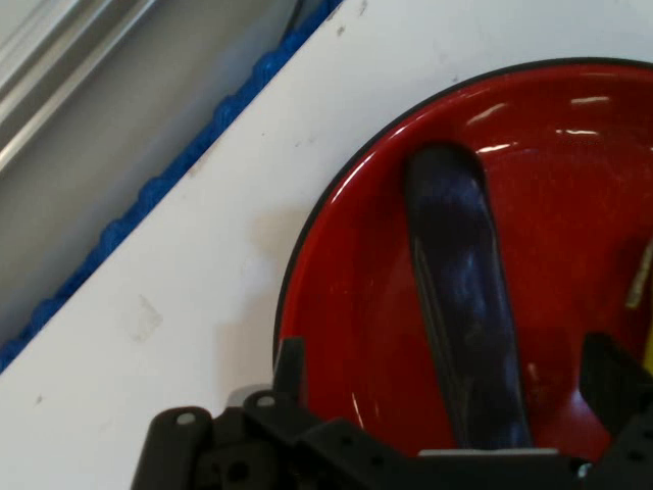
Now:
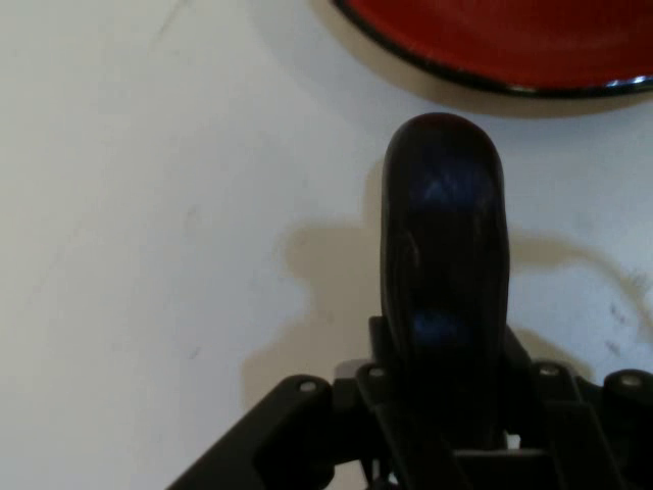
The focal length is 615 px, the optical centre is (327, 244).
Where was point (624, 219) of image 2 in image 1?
out of view
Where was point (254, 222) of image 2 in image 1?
out of view
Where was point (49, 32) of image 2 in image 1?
[55, 468]
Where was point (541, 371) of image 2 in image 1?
on the gripper
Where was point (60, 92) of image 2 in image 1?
out of view
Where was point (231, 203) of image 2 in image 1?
out of view
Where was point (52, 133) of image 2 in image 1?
out of view
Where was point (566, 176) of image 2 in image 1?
out of view
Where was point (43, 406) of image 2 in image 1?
out of view
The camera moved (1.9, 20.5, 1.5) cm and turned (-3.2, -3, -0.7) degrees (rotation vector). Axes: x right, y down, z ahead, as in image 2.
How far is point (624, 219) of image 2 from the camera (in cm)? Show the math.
In image 1: out of view, so can't triangulate
Depth by eye: about 24.3 cm
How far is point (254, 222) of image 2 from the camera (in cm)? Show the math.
In image 1: out of view, so can't triangulate
Depth by eye: about 28.3 cm
